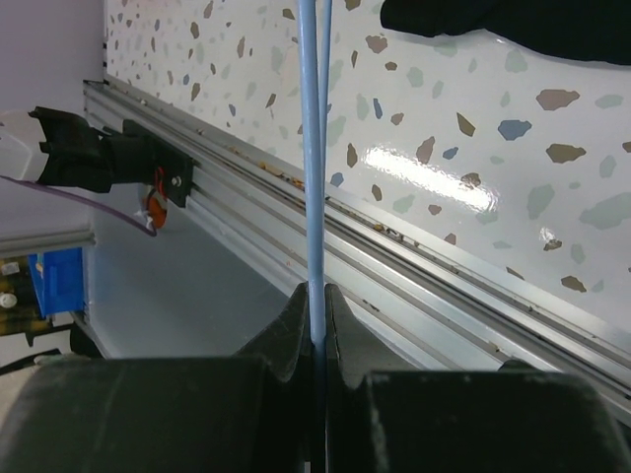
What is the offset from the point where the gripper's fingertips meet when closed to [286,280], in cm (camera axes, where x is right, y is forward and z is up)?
(-3.7, 25.0, -2.1)

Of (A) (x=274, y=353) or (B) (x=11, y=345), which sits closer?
(A) (x=274, y=353)

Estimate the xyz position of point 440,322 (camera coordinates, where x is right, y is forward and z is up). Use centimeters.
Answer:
(8.7, 28.9, -6.0)

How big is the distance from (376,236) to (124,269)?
1.895 feet

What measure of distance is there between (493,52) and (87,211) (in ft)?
2.712

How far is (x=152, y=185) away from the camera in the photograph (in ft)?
1.858

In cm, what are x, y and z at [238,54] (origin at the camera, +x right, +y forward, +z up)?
(-8.8, 40.0, 19.5)

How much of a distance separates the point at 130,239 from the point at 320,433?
67.4 cm

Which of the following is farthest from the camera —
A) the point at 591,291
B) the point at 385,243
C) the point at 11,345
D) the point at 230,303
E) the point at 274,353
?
the point at 11,345

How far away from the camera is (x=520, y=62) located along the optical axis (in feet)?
0.741

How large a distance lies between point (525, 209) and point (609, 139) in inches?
2.20

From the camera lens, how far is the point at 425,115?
0.272m

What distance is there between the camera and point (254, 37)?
0.378 metres

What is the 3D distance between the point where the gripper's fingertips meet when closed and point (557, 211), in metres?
0.162

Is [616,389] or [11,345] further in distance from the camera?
[11,345]

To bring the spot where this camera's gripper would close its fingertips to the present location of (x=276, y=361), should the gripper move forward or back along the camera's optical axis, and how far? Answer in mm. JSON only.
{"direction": "back", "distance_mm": 73}

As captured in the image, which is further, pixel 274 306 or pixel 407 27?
pixel 274 306

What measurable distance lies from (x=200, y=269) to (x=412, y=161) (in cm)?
34.2

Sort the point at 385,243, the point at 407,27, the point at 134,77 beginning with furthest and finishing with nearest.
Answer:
the point at 134,77 → the point at 385,243 → the point at 407,27

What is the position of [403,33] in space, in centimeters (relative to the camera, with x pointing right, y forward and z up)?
(5.7, 27.2, 14.8)

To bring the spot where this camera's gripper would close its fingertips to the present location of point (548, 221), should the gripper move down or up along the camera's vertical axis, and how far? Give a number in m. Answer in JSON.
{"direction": "up", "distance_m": 0.031}

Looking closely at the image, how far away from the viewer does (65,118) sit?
1.479 feet

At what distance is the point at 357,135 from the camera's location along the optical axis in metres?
0.314

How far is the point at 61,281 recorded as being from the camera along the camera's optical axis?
2.968 feet

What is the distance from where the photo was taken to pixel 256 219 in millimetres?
420

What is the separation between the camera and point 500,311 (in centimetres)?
26.0

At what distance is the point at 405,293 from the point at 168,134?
15.59 inches
